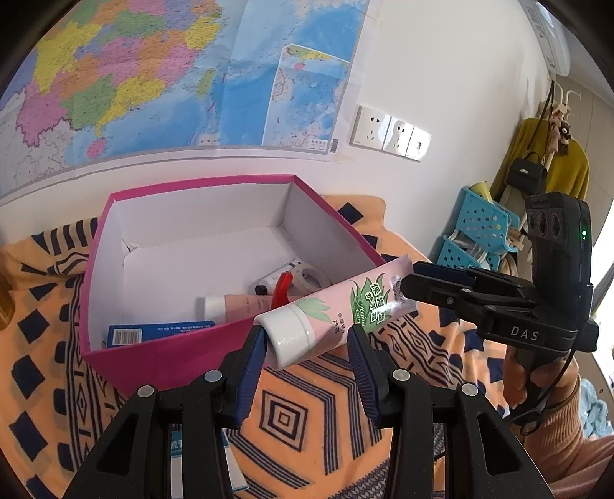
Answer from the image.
spatial distance the magenta box at (154, 359) to point (367, 98)	50 cm
the pink hand-cream tube at (334, 313) distance to camera	13 cm
camera-to-magenta box at (154, 359) distance	13 cm
distance camera to point (406, 354)	28 cm
point (221, 371) camera depth	8 cm
